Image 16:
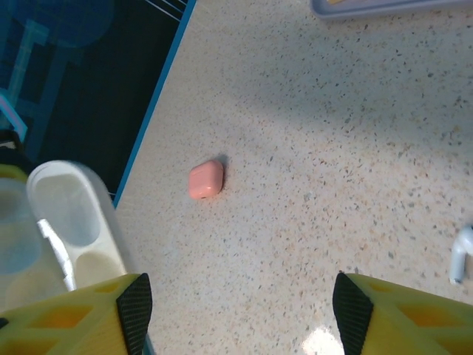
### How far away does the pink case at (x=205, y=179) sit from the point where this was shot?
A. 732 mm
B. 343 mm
B.

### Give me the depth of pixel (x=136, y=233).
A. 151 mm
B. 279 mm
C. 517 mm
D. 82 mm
C.

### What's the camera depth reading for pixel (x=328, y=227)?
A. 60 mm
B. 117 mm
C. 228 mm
C.

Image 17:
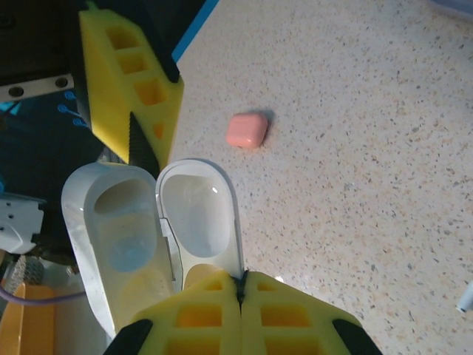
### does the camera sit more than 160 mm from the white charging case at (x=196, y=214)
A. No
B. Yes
A.

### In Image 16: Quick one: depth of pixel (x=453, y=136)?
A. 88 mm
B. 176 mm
B.

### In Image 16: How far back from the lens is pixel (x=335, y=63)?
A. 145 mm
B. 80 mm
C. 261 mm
C.

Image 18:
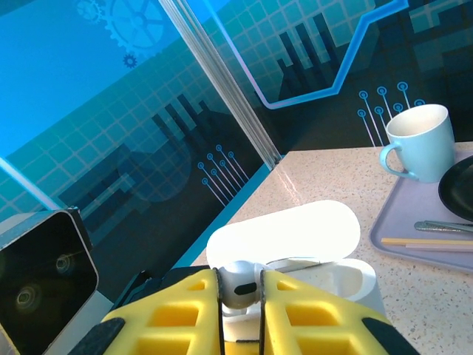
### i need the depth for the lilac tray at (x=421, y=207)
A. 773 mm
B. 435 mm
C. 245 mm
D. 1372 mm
B.

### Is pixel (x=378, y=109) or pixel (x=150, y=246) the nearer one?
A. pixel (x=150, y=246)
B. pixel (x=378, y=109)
B.

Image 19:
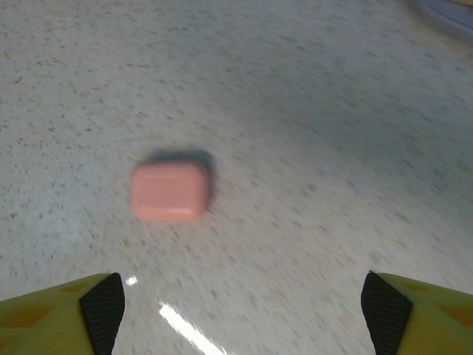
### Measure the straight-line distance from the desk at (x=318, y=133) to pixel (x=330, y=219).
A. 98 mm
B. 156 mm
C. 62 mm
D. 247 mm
C.

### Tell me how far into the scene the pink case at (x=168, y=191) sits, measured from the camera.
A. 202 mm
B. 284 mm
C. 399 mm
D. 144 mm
A.

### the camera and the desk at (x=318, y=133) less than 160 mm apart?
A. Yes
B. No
B.

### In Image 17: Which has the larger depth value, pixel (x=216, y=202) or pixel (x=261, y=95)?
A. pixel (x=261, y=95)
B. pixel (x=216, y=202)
A.

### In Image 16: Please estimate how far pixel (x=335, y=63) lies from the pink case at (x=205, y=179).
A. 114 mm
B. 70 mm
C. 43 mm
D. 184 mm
D.

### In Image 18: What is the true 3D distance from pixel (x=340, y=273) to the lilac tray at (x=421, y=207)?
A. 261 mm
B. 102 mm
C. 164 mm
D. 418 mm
D.

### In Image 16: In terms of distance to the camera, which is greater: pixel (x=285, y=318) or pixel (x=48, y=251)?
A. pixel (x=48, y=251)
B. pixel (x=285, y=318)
B.

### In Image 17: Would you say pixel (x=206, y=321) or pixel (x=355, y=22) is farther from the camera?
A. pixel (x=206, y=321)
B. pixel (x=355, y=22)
B.

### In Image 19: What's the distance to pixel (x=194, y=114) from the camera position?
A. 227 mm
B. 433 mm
A.

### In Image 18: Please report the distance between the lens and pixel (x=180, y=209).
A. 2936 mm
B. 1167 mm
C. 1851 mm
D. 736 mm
D.

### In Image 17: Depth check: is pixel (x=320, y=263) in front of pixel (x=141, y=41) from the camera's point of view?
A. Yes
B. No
B.

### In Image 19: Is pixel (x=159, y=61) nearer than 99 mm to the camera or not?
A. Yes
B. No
B.

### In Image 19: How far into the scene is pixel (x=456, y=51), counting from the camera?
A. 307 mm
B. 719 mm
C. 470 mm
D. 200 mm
D.

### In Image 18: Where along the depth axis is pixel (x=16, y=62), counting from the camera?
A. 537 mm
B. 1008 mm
A.

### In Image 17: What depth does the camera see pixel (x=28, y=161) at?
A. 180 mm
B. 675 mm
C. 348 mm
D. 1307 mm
B.

